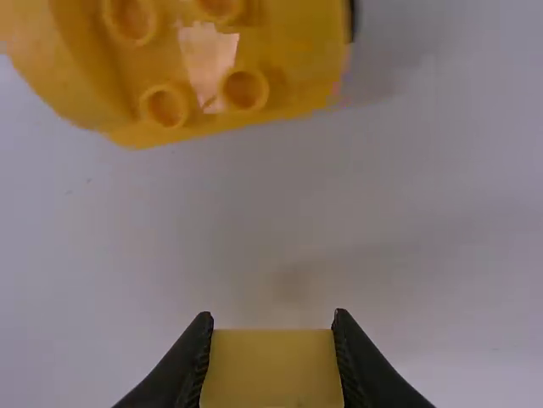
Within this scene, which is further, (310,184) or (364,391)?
(310,184)

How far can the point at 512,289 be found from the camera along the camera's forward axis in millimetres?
111

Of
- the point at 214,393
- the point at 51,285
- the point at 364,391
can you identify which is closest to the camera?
the point at 364,391

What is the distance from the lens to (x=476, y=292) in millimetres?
112

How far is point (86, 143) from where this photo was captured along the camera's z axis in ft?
0.308

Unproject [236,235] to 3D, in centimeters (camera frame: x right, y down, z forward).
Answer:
(-1.2, 0.9, 10.6)

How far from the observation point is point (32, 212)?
10.7cm

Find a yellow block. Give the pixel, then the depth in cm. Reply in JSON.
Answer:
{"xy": [272, 370], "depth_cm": 8.0}

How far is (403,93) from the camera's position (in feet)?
0.271

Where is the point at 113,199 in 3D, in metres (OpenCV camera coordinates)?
(-0.049, -0.003, 0.102)

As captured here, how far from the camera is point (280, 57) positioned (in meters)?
0.061

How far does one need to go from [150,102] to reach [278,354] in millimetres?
65

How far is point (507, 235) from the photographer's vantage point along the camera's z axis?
10.1cm

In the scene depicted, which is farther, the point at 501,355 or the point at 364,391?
the point at 501,355

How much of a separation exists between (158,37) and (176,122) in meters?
0.016

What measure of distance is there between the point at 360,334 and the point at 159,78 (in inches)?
2.73

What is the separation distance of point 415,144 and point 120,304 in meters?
0.115

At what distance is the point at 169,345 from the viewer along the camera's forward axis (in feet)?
0.442
